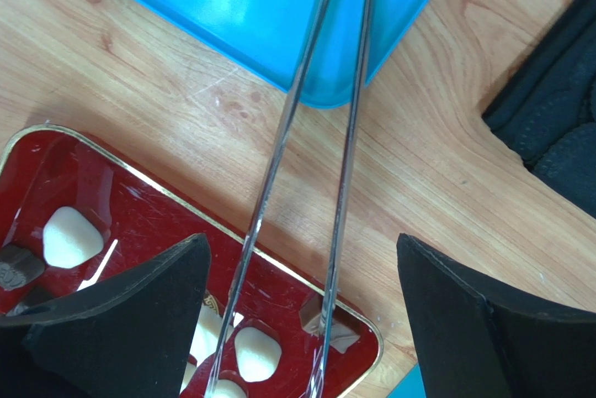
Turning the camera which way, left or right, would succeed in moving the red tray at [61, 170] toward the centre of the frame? Left.
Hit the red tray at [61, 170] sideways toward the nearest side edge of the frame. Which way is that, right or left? Left.
